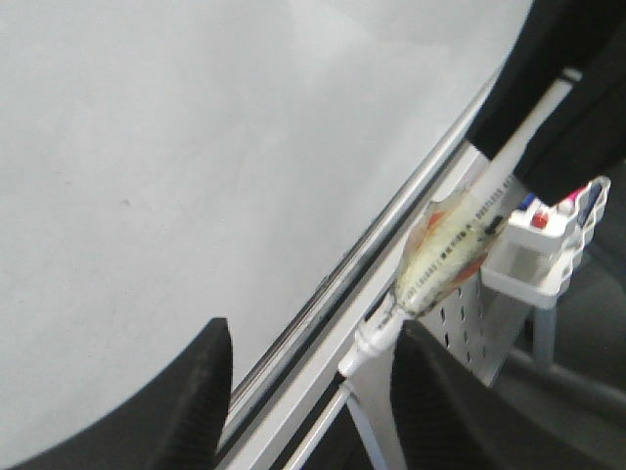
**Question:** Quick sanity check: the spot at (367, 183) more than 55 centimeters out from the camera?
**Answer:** no

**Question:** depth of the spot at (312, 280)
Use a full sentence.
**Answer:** The distance from the camera to the spot at (312, 280) is 28.8 centimeters.

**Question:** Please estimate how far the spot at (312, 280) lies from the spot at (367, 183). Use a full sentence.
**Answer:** Going straight from the spot at (312, 280) to the spot at (367, 183) covers 7.1 centimeters.

